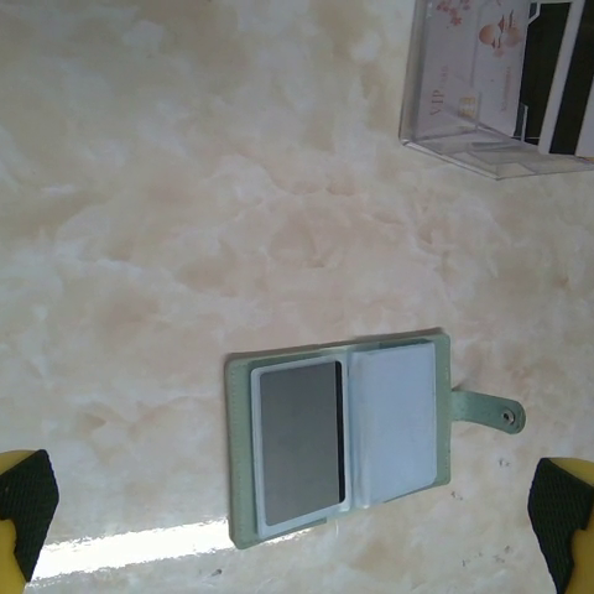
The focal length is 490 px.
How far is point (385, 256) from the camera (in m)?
0.306
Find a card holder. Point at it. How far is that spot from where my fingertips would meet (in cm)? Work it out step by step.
Where the fingertips would meet: pixel (293, 478), depth ≈ 9.4 cm
Card holder: pixel (339, 427), depth ≈ 28.6 cm
Ahead = object depth - fingertip depth = 28.6 - 9.4 = 19.2 cm
Right of the fingertips ≈ 2.9 cm
Down from the fingertips ≈ 4.0 cm
Distance = sqrt(ahead^2 + right^2 + down^2) = sqrt(19.2^2 + 2.9^2 + 4.0^2) = 19.8 cm
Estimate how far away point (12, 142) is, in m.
0.208
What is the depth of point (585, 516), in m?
0.078
